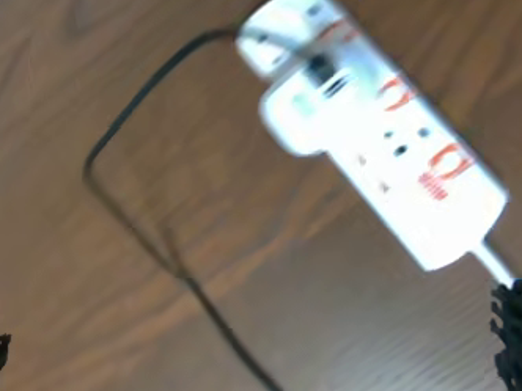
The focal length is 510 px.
To reach the socket at (382,145), the hand has to go right.
The axial distance from the jaws to the socket at (382,145) is 231 mm.
